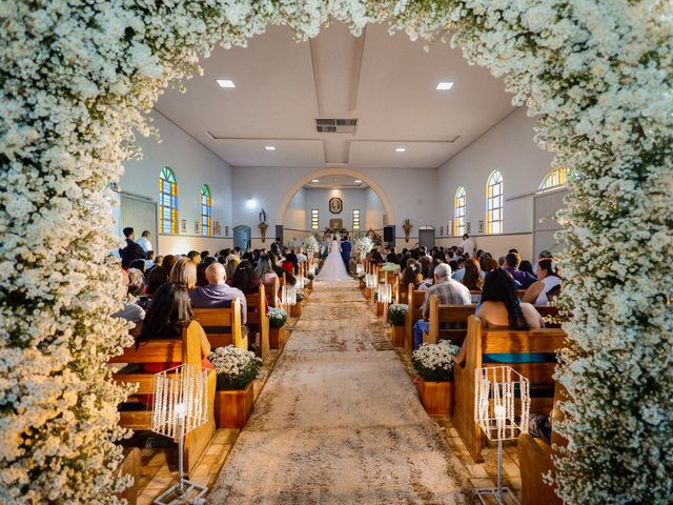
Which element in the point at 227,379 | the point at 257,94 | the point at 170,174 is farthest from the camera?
the point at 170,174

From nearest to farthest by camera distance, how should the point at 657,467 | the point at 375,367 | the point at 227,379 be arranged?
the point at 657,467
the point at 227,379
the point at 375,367

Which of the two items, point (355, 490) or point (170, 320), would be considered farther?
point (170, 320)

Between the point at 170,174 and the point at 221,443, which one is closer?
the point at 221,443

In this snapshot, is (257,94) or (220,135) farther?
(220,135)

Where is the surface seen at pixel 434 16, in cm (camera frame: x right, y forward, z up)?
(46, 185, 110)

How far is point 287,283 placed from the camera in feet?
24.7

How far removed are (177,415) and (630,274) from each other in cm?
241

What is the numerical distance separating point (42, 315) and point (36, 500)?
72 cm

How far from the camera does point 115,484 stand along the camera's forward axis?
186 cm

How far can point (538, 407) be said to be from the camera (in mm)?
2836

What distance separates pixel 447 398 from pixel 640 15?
284 centimetres

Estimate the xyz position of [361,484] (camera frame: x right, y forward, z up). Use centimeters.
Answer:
(15, 242, -142)

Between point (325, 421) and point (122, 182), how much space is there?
24.3 feet

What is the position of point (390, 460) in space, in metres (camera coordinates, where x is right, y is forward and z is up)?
(0.37, 2.68, -1.40)

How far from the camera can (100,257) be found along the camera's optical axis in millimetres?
1785

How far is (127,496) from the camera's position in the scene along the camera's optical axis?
2.00 meters

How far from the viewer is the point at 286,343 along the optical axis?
18.4ft

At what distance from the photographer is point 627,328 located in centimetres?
158

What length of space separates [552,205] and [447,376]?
6739mm

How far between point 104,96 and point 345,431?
2.69 m

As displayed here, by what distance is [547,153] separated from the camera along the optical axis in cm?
869

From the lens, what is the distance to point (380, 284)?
7664mm
